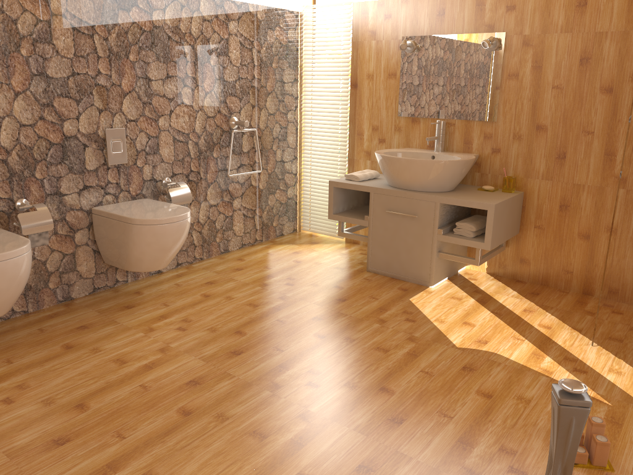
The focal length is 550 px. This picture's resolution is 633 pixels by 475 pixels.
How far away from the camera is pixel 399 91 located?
148 inches

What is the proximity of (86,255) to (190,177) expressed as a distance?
33.0 inches

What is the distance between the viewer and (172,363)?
240 centimetres

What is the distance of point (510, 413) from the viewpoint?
6.82 feet

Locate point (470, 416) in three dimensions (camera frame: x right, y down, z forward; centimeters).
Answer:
(58, 67, 205)

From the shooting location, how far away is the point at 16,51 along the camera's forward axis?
8.50 feet

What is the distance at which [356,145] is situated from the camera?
4.08m

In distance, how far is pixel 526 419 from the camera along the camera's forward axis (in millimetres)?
2041

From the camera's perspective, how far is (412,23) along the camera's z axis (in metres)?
3.62

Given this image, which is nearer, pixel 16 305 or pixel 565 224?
pixel 16 305

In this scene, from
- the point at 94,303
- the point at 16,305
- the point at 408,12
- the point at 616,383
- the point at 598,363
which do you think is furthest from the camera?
the point at 408,12

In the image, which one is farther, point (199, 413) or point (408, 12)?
point (408, 12)

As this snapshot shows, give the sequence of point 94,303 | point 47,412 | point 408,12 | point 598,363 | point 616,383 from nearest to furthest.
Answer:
1. point 47,412
2. point 616,383
3. point 598,363
4. point 94,303
5. point 408,12

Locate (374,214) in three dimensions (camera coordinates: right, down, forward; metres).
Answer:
(0.37, -0.15, 3.51)

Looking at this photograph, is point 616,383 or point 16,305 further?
point 16,305

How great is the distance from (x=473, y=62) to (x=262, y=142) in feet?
5.10

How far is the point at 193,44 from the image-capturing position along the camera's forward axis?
3.39 meters

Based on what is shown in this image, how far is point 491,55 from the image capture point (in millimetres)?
3344

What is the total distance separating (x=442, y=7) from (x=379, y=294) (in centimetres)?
186

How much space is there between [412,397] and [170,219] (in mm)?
1516

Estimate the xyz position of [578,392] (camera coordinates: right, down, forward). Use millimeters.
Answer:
(648, 382, 1353)

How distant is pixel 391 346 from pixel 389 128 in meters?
1.83

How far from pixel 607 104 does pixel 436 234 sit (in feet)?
3.84
